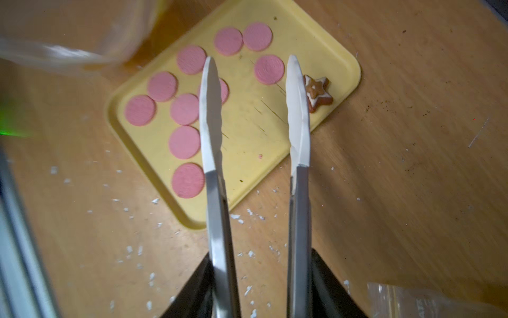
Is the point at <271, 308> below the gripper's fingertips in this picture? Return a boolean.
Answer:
True.
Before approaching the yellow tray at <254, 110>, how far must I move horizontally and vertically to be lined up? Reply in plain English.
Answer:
For a straight-on approach to the yellow tray at <254, 110>, shift the end effector 0.2 in left and 1.2 in up.
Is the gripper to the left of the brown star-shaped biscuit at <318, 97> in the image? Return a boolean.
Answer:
True
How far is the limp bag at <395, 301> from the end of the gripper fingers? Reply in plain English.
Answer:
The limp bag at <395, 301> sits 8.3 in from the gripper's fingertips.
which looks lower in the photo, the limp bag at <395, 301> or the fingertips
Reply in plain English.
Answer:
The limp bag at <395, 301> is lower in the photo.
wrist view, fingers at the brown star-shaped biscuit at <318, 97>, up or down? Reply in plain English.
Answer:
In image space, the end effector points at the brown star-shaped biscuit at <318, 97> after moving up.
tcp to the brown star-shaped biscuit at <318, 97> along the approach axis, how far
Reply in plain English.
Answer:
For the fingertips to be even with the brown star-shaped biscuit at <318, 97>, the arm must advance 7.1 in.
